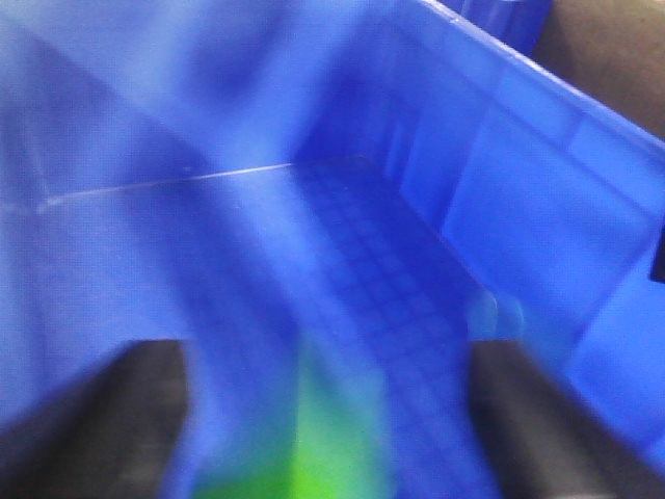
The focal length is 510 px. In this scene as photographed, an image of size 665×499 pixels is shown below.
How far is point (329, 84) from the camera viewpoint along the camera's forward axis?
0.446 metres

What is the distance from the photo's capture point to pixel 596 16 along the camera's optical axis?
0.452m

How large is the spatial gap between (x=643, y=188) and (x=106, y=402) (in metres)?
0.271

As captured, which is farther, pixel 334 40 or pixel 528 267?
pixel 334 40

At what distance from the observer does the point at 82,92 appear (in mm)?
334

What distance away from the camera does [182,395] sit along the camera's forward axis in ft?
0.345

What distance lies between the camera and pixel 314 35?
0.417 metres

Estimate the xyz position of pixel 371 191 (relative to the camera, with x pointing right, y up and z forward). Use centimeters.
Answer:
(4.7, 3.3, 47.1)

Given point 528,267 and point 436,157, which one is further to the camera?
point 436,157

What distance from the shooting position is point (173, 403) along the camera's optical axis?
0.100 meters

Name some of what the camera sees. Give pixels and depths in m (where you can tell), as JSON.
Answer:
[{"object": "block", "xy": [326, 443]}, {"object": "blue bin", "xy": [520, 198], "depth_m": 0.349}]

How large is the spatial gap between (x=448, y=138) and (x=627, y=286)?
0.177 meters

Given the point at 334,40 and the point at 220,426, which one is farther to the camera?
the point at 334,40

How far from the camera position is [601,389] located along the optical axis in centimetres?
31.4

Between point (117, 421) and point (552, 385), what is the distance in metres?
0.072

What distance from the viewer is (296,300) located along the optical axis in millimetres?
358

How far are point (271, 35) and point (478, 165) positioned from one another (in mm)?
186

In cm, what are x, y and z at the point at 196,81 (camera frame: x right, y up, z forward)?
(-9.2, 10.9, 38.2)
